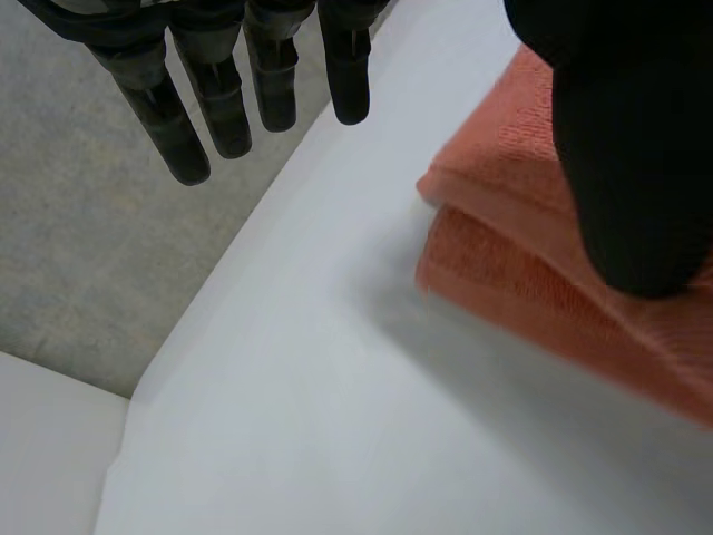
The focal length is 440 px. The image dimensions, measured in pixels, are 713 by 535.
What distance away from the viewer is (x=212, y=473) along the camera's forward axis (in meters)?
0.28

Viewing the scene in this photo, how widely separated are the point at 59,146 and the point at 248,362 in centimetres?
42.0

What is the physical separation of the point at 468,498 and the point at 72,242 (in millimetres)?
610

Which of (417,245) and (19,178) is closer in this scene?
(417,245)

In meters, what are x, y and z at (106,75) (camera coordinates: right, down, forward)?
(-0.310, -0.242, 0.534)

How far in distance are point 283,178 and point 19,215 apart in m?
0.33

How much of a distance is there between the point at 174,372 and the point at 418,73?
41.3 cm

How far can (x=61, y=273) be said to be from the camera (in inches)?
22.92

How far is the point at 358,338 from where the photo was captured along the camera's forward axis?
23.7cm

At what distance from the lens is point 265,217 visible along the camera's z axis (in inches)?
21.76

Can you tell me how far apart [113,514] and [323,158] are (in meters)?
0.41

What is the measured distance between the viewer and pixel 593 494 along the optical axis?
0.12 metres

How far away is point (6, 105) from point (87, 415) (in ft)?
1.29

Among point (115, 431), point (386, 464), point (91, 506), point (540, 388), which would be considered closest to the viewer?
point (540, 388)

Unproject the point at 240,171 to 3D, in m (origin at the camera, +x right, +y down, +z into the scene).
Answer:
(-0.168, -0.143, 0.623)

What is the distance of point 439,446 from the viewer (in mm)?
161

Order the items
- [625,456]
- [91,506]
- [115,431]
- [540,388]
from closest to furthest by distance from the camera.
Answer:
[625,456], [540,388], [91,506], [115,431]

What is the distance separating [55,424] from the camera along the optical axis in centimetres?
52.1

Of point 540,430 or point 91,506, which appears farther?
point 91,506

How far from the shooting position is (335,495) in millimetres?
187

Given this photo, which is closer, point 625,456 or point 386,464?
point 625,456

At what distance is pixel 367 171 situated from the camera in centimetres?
35.5

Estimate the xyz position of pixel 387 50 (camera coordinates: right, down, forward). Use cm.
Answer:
(3.5, -26.1, 51.6)
